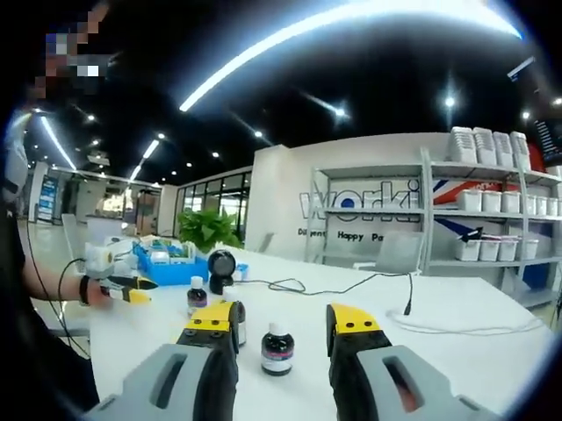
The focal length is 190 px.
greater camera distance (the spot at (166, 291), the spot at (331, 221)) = the spot at (331, 221)
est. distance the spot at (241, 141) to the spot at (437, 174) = 3.7 meters
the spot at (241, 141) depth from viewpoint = 3.8 meters
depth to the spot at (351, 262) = 2.5 meters
